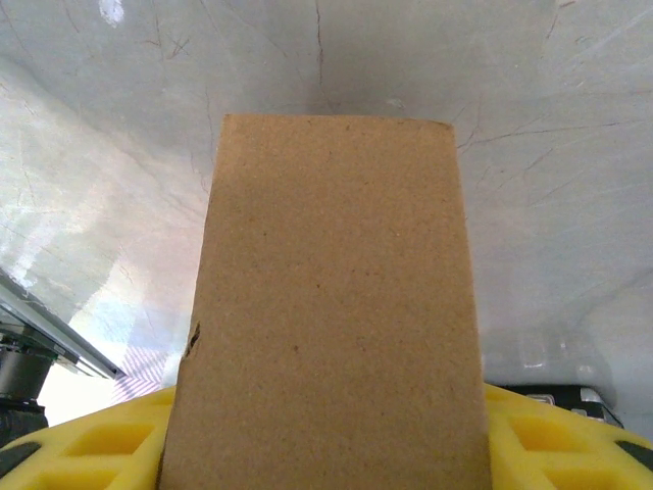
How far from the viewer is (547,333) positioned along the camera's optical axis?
0.279 m

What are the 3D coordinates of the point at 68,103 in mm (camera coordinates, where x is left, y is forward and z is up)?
(83, 130, 47)

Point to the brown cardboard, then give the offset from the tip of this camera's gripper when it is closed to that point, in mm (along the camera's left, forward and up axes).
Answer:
(332,306), offset (-1, -28, 26)

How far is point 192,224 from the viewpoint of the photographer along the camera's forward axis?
194 mm

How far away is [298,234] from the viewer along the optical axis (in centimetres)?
6.8

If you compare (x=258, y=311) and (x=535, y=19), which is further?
(x=535, y=19)

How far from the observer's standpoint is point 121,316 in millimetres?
364

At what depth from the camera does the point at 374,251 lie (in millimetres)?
67

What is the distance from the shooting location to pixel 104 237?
21.8 centimetres

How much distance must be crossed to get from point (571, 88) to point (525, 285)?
133mm

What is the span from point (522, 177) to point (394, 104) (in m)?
0.056

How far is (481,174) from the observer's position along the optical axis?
0.455 ft

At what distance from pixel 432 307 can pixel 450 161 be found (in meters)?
0.027

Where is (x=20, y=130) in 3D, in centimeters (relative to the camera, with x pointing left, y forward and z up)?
(11.0, 14.5, 4.2)

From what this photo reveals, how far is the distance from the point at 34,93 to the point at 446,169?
0.133m

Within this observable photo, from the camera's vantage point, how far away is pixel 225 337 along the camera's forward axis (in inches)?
2.48

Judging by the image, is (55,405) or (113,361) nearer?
(113,361)

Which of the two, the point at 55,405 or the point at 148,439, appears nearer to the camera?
the point at 148,439
